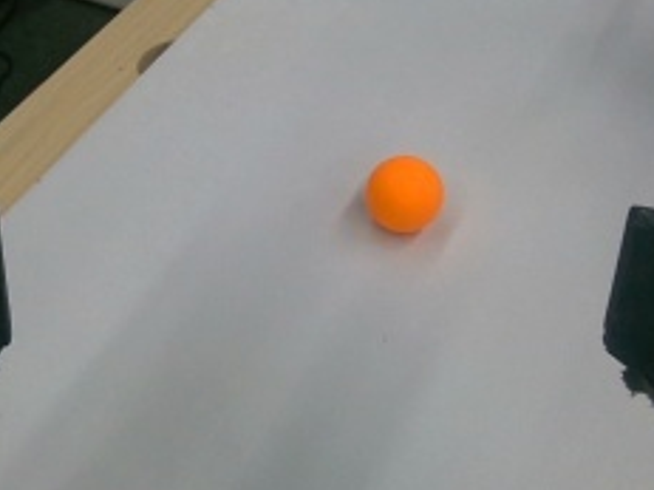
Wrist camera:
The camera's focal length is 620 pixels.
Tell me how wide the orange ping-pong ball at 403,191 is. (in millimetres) 39 millimetres.
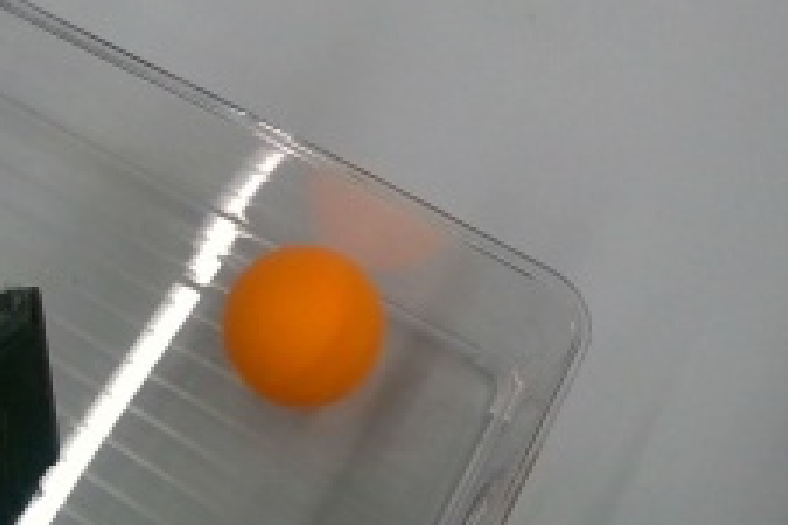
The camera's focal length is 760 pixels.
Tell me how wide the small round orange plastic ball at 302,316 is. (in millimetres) 38 millimetres.
